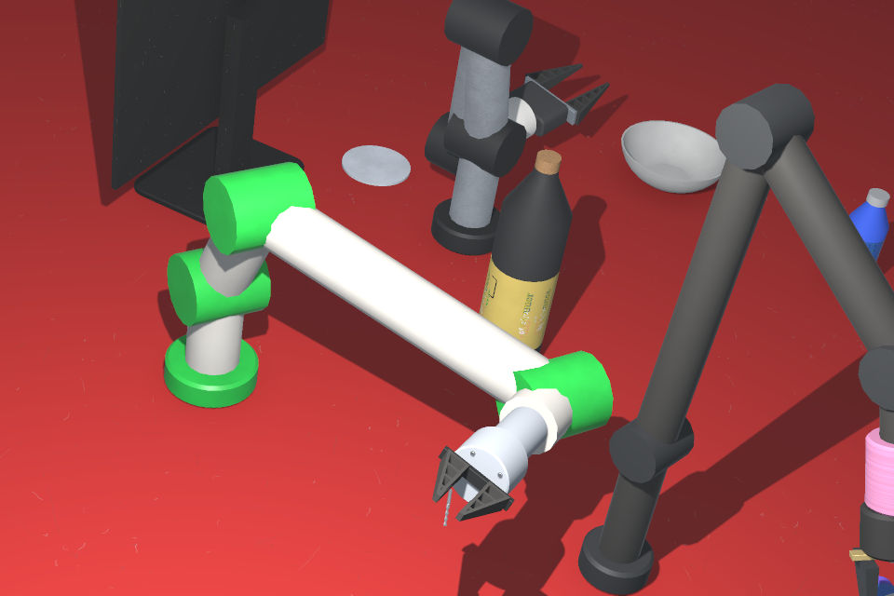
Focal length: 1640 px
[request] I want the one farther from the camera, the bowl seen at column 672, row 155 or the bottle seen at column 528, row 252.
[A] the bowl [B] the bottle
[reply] A
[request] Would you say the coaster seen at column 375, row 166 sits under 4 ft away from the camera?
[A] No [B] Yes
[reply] A
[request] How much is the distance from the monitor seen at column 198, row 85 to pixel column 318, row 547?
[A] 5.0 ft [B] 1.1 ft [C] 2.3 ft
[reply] C
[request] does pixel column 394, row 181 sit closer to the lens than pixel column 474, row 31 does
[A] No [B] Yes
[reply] A
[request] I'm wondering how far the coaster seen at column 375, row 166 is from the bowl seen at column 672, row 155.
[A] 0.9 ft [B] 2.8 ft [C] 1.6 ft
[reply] C
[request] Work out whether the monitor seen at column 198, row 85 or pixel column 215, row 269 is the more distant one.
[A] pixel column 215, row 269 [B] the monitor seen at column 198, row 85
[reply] B
